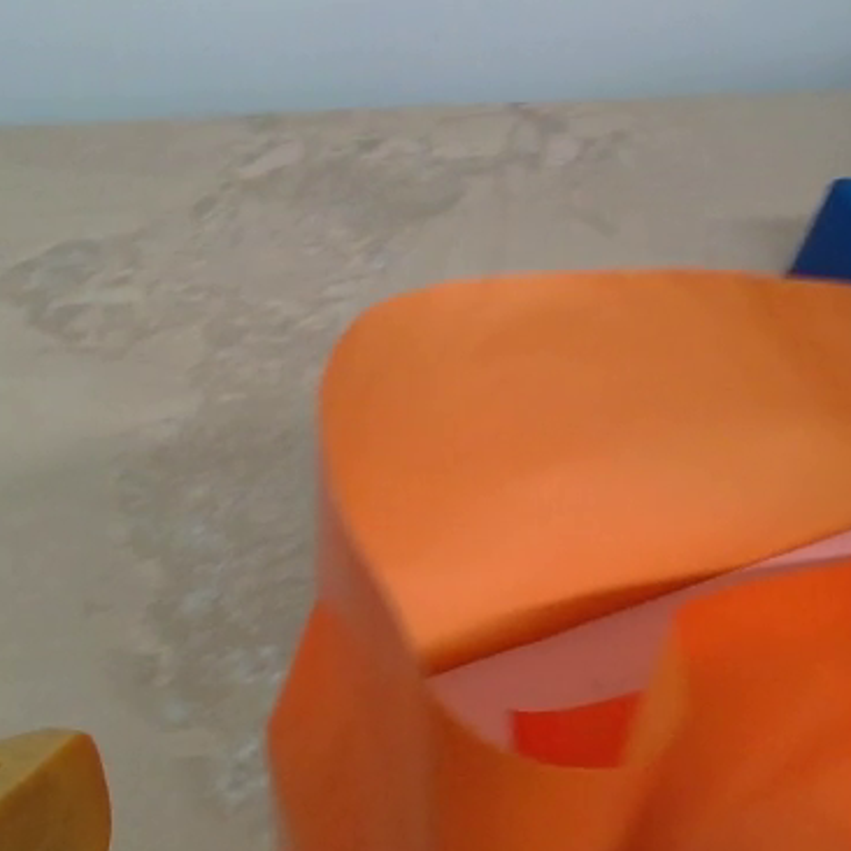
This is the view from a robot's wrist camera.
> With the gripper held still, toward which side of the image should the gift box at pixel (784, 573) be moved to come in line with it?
Left
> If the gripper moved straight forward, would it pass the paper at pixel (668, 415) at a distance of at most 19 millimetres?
No
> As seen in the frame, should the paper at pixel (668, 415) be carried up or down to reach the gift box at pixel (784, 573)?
Down
